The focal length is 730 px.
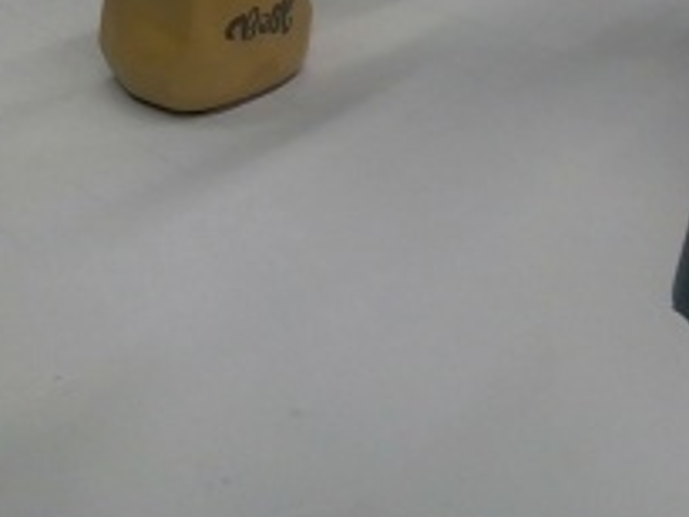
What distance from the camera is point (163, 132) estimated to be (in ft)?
0.847

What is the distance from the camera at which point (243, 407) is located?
6.69 inches

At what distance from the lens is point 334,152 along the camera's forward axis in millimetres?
256

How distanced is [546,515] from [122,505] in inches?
3.43

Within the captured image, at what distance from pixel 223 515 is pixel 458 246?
108mm

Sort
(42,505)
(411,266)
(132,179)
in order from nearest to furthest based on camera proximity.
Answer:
(42,505) → (411,266) → (132,179)

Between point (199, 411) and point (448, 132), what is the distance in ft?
0.495

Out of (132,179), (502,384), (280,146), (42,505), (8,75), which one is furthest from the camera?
(8,75)

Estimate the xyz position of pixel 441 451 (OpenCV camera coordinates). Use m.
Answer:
(0.021, 0.042, 0.166)

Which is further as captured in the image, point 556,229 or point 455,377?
point 556,229

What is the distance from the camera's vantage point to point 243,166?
0.246 metres

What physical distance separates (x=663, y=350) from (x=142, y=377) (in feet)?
0.433

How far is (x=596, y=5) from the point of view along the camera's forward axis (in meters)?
0.381

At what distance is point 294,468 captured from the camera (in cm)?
16.0

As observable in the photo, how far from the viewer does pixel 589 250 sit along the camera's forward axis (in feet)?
0.740

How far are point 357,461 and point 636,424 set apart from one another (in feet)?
0.218

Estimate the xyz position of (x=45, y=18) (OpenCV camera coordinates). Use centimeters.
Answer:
(-14.2, -11.3, 32.8)

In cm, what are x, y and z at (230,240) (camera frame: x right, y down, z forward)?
(-3.4, -0.6, 21.5)

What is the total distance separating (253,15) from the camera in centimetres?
25.4

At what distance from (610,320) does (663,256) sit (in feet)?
0.123

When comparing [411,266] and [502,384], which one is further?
[411,266]

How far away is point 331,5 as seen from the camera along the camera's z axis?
0.360 m

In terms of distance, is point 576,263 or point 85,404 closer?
point 85,404
